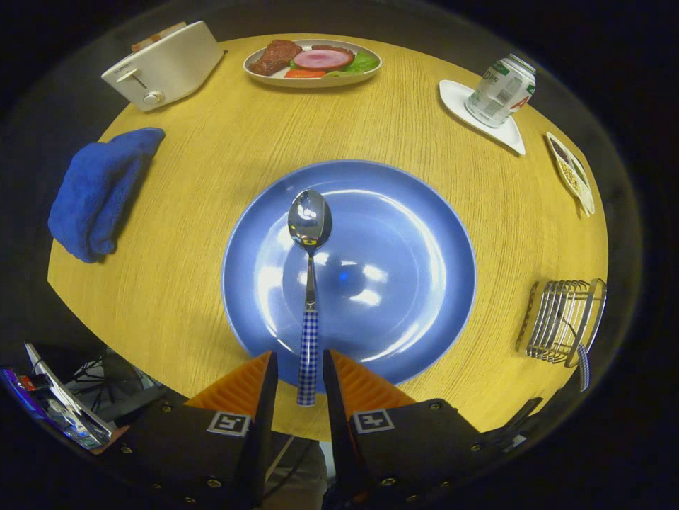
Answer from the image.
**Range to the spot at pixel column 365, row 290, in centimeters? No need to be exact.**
19cm

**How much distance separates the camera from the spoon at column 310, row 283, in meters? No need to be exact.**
0.18m

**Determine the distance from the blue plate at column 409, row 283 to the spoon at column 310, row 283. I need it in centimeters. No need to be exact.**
8cm

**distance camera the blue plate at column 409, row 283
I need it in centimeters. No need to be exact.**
19cm

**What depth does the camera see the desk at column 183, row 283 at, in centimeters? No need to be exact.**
19cm

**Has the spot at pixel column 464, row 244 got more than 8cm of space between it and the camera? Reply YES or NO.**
YES

